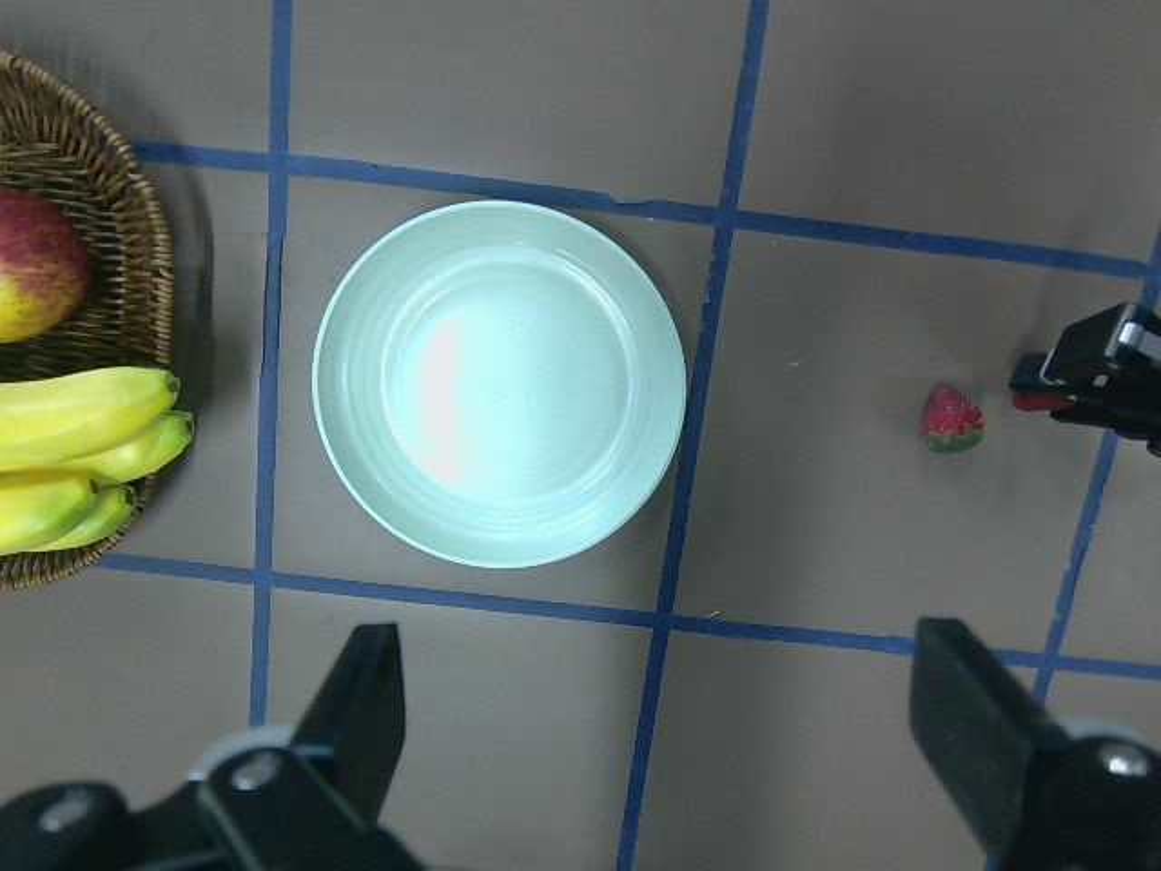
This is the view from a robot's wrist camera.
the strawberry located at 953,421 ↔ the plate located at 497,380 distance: 9.6 inches
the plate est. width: 7.7 inches
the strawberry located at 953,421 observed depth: 17.8 inches
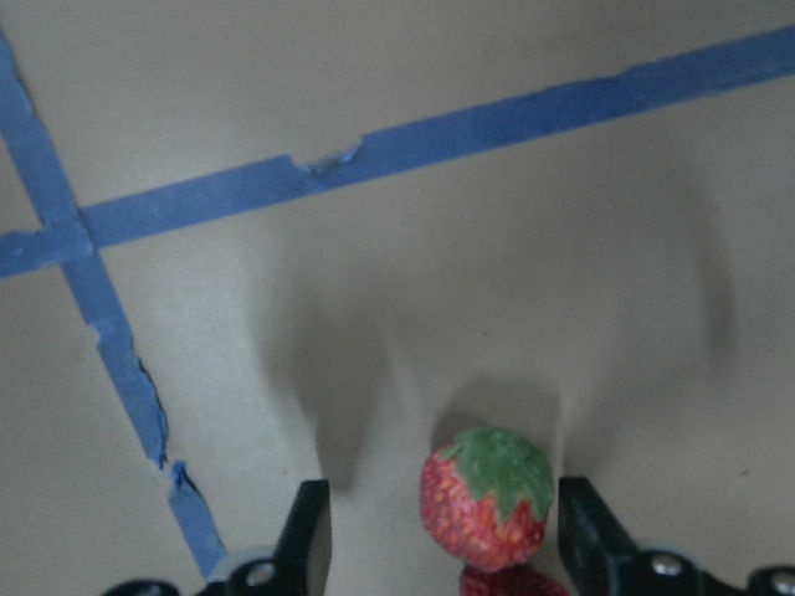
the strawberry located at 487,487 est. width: 1.2 inches
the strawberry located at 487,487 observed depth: 5.1 inches
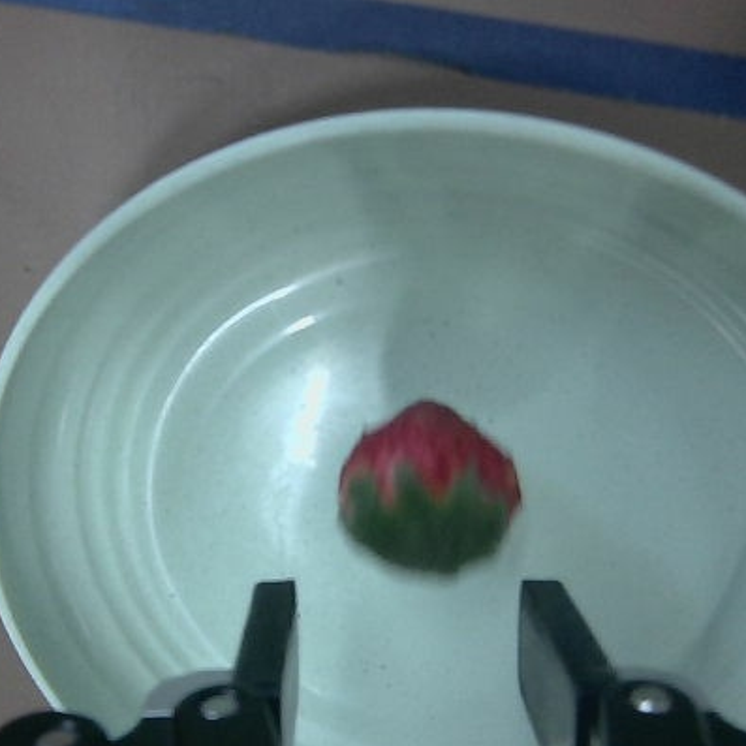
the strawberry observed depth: 6.7 inches
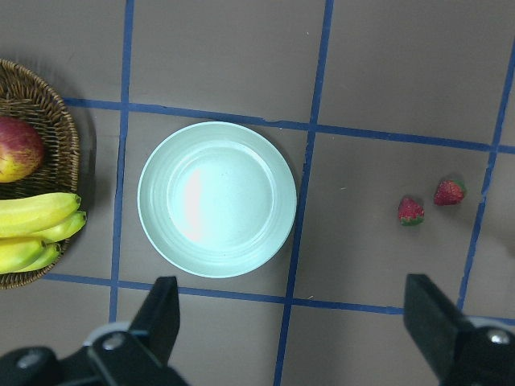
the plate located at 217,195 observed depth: 19.0 inches
